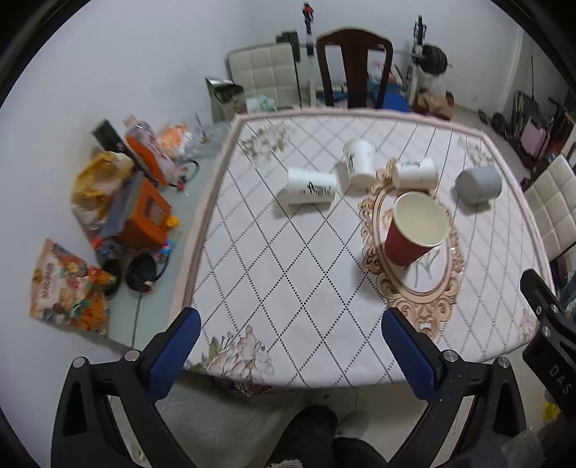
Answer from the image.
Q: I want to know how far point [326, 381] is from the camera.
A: Point [326, 381] sits about 289 mm away.
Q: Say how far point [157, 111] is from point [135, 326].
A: That's roughly 687 mm.
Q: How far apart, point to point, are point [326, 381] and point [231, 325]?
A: 181 mm
